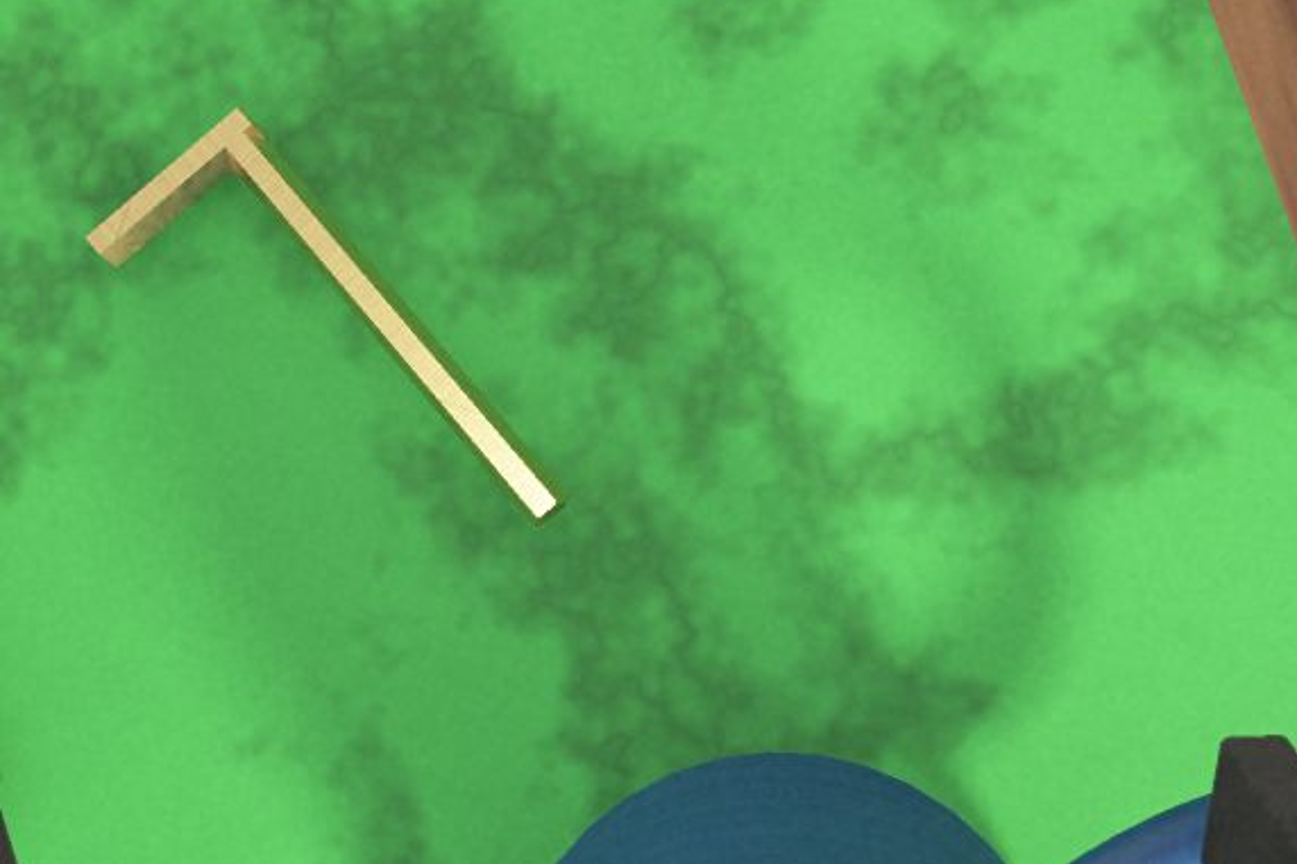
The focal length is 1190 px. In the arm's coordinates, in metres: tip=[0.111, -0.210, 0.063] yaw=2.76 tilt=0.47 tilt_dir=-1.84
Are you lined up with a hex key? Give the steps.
Hex key: at (348, 280)
Going straight down, the gripper lands at: (682, 711)
Offset right in the picture ≈ -0.049 m
Offset up in the picture ≈ 0.065 m
Picture right, in the arm's axes = (cos(yaw), sin(yaw)) = (cos(2.76), sin(2.76)) = (-0.928, 0.372)
Picture up, in the arm's axes = (-sin(yaw), cos(yaw)) = (-0.372, -0.928)
Move = offset right × picture right + offset up × picture up = -0.049 × (-0.928, 0.372) + 0.065 × (-0.372, -0.928) = (0.021, -0.079) m
New position = tip + move = (0.111, -0.210) + (0.021, -0.079) = (0.132, -0.289) m
Length of the move = √(0.021² + (-0.079)²) = 0.082 m
Lined up (within 0.02 m)? 0.082 ≥ 0.02, so no
